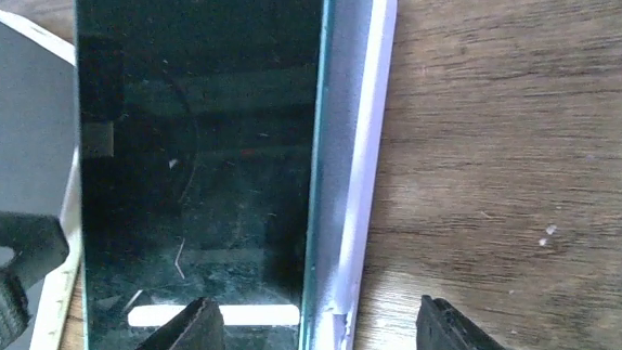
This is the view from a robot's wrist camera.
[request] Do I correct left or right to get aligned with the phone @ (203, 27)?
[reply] Going by the photo, left.
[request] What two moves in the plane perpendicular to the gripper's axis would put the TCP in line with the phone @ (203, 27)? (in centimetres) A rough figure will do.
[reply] It's 3 cm to the left and 6 cm up.
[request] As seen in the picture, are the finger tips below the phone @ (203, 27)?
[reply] Yes.
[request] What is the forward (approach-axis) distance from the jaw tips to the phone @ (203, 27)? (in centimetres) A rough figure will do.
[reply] Around 4 cm to go.
